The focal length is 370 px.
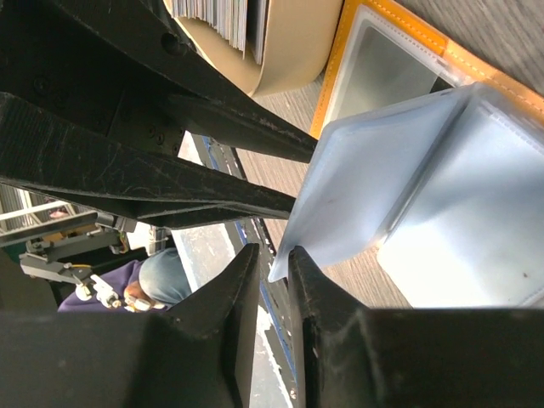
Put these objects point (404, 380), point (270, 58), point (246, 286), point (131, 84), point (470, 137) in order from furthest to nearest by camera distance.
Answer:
point (270, 58) > point (131, 84) > point (470, 137) > point (246, 286) > point (404, 380)

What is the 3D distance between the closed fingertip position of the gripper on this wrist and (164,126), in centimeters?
8.0

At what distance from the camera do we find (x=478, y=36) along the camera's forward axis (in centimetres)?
12.1

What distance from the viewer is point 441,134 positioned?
0.128 meters

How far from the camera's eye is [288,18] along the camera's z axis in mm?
155

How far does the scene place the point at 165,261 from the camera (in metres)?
0.901

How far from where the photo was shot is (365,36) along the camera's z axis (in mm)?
156

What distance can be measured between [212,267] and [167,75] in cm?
47.5

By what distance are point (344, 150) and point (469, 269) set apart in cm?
6.9

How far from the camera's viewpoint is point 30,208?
3.322m

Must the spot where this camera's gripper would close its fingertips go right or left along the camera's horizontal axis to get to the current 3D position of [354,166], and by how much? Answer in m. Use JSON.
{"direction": "right", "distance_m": 0.026}

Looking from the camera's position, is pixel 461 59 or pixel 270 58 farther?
pixel 270 58

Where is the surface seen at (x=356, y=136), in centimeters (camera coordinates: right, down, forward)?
(2.5, -2.0, 10.6)

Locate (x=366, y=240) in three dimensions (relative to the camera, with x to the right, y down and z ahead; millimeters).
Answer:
(44, 17, 169)

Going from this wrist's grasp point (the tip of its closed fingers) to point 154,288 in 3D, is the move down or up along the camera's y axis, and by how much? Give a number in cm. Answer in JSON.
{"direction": "down", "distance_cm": 18.4}

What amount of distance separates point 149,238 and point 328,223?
0.968 metres

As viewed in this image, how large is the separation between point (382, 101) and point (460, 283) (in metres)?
0.081

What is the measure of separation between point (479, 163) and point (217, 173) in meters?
0.091

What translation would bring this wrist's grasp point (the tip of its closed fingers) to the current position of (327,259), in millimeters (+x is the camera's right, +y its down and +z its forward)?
(25, 5, 15)

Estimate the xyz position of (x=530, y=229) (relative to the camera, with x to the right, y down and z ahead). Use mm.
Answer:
(78, 8, 109)

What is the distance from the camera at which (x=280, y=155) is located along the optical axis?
17.3cm

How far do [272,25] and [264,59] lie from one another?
1.5cm

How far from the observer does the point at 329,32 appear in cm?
17.2

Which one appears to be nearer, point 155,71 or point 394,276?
point 155,71

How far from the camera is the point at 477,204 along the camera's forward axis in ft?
0.405

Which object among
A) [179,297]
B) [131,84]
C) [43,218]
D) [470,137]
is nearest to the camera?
[470,137]
